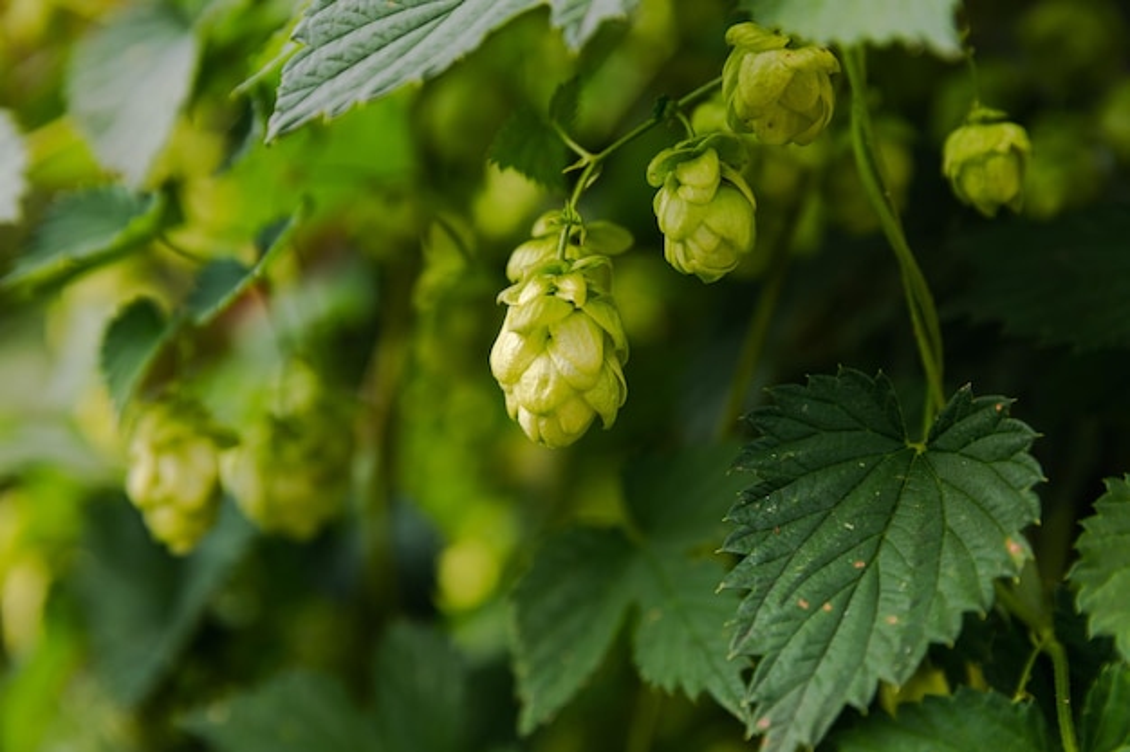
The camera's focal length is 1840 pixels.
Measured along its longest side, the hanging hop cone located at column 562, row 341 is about four centimetres.
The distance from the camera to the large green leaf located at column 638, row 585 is forty centimetres.
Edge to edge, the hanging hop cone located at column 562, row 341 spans two centimetres.
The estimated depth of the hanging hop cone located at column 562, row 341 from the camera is thirty-two centimetres.
